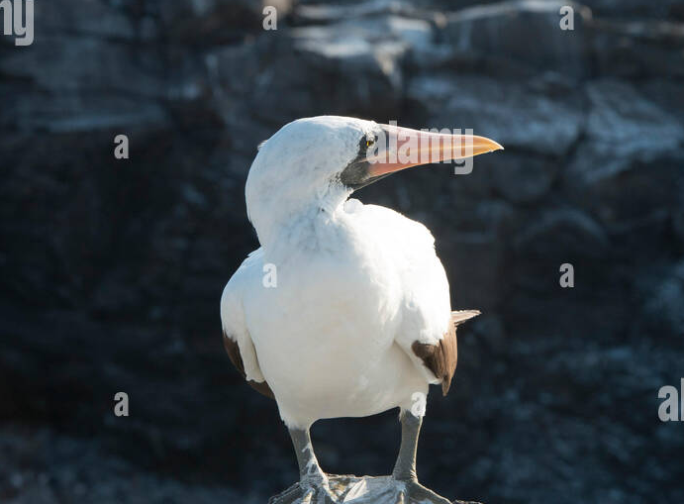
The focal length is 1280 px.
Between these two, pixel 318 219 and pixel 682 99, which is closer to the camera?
pixel 318 219

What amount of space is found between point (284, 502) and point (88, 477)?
870 cm

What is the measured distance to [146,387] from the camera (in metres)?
14.7

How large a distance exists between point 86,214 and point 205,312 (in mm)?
1817

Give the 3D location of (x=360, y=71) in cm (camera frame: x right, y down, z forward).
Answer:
(20, -194, 1378)

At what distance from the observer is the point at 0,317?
1515cm

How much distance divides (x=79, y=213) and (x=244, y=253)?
209 cm

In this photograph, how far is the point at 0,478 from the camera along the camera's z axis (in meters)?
14.5

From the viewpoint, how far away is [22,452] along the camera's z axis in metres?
14.8

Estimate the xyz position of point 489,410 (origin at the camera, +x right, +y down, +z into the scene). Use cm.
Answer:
(161, 173, 1404)

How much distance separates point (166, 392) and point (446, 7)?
18.4ft

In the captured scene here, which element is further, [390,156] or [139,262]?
[139,262]

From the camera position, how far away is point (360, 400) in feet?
19.1

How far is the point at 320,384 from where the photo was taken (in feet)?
18.5

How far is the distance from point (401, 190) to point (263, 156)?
28.3 ft

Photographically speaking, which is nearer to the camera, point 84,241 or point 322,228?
point 322,228

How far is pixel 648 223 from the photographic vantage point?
13993mm

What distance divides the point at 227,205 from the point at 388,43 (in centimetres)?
256

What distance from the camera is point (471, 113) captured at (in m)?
13.7

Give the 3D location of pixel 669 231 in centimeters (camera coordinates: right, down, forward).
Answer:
(361, -23, 1400)

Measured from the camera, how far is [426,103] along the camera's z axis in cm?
1383
